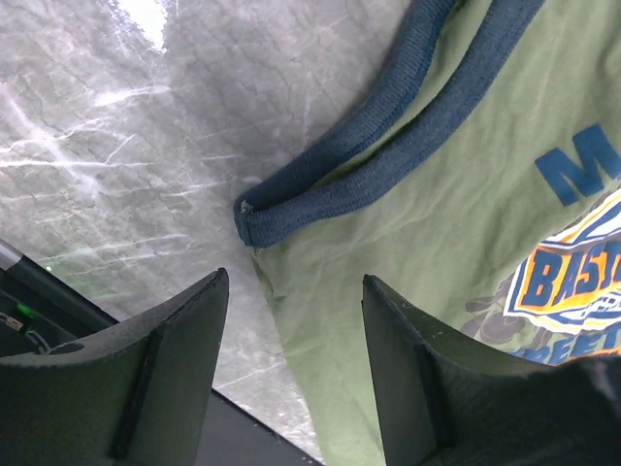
Prompt: Depth of the point at (214, 226) from the viewer?
Response: 17.7 cm

Prompt: I want to know how far the point at (370, 80) is from the point at (341, 411).
Response: 24.1 cm

Prompt: Estimate how far from the lens the point at (341, 411) is.
Response: 28.9 cm

Prompt: which is nearer, the point at (130, 307) or the point at (602, 157)
Response: the point at (602, 157)

Prompt: What depth would a depth sensor at the camera report for the point at (283, 196)?
Response: 16.7 cm

